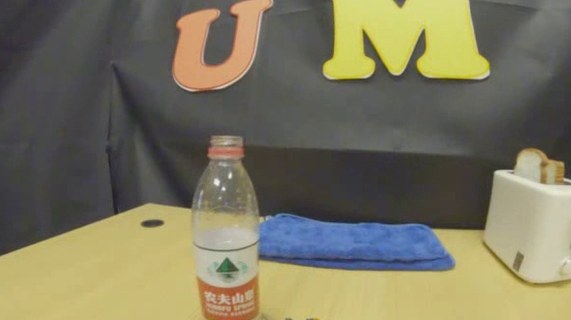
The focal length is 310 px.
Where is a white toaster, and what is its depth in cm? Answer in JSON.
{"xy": [544, 213], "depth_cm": 33.7}
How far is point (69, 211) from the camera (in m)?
0.788
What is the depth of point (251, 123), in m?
0.716
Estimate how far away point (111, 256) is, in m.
0.474
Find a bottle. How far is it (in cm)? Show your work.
Pixel: (224, 199)
Edges: (193, 240), (257, 240)
Span in the image = 257 − 193 = 64 px
Actual span ≈ 5.6 cm
Distance from the camera = focal length × actual span / span in the image = 310 × 5.6 / 64 = 27.1 cm
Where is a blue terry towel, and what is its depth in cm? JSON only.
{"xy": [336, 245], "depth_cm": 52.2}
